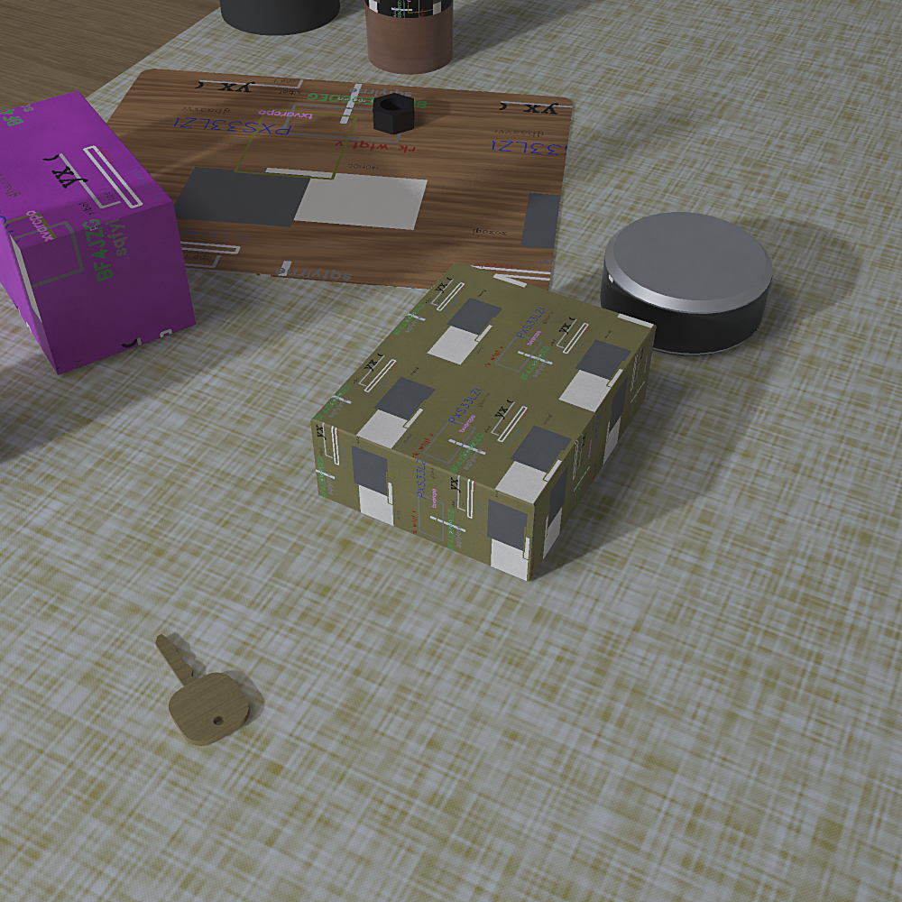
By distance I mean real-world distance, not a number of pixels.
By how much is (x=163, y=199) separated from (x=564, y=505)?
9.44 inches

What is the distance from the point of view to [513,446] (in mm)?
491

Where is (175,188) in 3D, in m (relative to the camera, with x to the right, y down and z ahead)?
(-0.164, -0.156, 0.712)

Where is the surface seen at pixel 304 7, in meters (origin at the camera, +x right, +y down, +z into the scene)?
(-0.104, -0.315, 0.850)

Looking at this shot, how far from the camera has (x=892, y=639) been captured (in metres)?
0.480

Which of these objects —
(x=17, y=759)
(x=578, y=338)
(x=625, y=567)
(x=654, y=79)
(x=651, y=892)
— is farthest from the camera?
(x=654, y=79)

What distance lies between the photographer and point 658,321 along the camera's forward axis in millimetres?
590

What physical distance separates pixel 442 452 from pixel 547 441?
4.4 cm

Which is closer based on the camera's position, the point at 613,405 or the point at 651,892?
the point at 651,892

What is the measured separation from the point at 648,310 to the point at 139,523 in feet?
0.863

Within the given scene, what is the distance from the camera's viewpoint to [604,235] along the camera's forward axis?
2.233 ft

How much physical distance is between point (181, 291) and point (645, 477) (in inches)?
9.80

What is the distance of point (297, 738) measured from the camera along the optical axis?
0.447m

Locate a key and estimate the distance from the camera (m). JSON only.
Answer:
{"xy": [203, 701], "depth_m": 0.455}

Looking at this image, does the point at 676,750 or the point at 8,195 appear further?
the point at 8,195

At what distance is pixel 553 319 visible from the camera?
1.805 feet

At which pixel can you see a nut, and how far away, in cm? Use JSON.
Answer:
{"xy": [393, 114], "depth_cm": 74.9}

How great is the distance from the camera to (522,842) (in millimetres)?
417

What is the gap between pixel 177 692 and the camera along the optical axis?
0.457 metres
